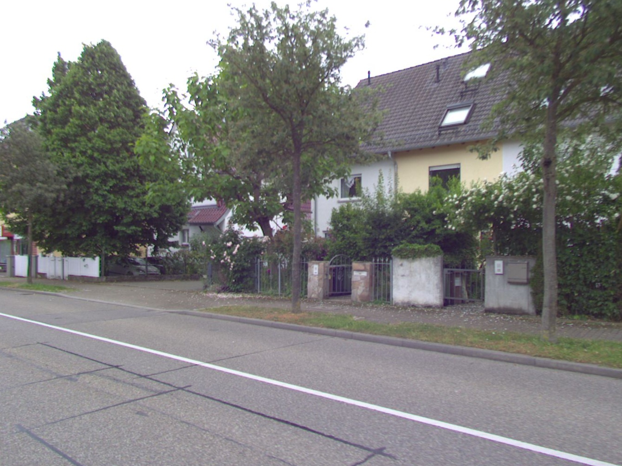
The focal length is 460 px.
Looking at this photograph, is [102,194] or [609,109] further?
[102,194]

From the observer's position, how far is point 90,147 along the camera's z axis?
2066 cm

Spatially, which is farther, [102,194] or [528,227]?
[102,194]

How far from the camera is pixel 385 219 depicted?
486 inches

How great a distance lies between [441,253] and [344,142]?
3.46 meters

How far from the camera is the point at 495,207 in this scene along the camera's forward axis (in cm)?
956

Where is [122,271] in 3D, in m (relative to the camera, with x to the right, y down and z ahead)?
(-10.13, 2.00, 24.66)

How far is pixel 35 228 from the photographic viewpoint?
21993 millimetres

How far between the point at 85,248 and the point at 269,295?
1199cm

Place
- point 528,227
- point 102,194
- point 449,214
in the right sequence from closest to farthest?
1. point 528,227
2. point 449,214
3. point 102,194

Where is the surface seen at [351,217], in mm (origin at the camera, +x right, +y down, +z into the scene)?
(1313, -488, 15151)

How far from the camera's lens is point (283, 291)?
14.3 meters

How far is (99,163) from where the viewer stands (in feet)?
68.8

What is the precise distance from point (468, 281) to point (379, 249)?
2594mm

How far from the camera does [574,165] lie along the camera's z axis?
9267 millimetres

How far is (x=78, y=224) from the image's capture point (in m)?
20.9

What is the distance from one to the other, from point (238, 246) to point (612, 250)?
419 inches

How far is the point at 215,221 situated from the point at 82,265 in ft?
27.0

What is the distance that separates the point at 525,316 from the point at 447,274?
76.6 inches

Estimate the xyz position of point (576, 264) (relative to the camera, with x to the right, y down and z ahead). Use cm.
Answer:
(520, 59, 926)

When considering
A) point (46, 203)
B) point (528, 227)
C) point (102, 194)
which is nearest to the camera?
point (528, 227)

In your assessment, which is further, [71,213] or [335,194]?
[71,213]

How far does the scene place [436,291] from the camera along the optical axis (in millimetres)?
10979
